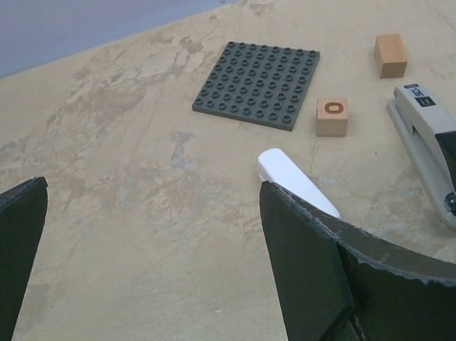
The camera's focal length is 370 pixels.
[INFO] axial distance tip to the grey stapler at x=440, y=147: 11.6 centimeters
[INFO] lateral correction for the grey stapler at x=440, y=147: Right by 23.8 centimeters
